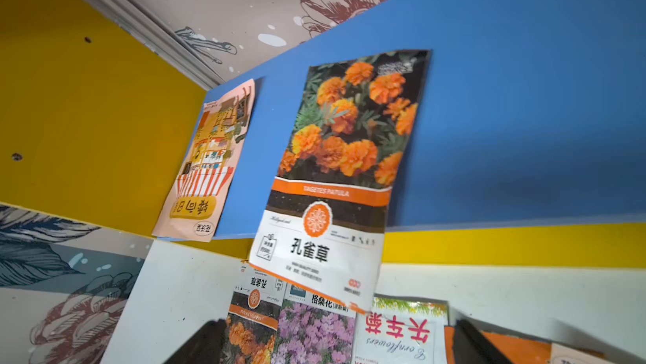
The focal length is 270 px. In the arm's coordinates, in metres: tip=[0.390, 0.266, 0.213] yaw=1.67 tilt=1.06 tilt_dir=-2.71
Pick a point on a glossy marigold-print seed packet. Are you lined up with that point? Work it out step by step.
Glossy marigold-print seed packet: pixel (319, 240)
Going straight down, the gripper lands at: (389, 335)
Error right in the picture ≈ -0.045 m
Error up in the picture ≈ 0.053 m
Picture right, in the arm's axes = (cos(yaw), sin(yaw)) = (cos(1.67), sin(1.67)) = (-0.099, 0.995)
Picture up, in the arm's axes = (-sin(yaw), cos(yaw)) = (-0.995, -0.099)
Move = error right · picture right + error up · picture up = -0.045 · (-0.099, 0.995) + 0.053 · (-0.995, -0.099) = (-0.048, -0.050) m
Goal = tip + move = (0.390, 0.266) + (-0.048, -0.050) = (0.342, 0.216) m
Distance to move = √((-0.048)² + (-0.050)²) = 0.069 m
Lined up (within 0.02 m)? 0.069 ≥ 0.02, so no
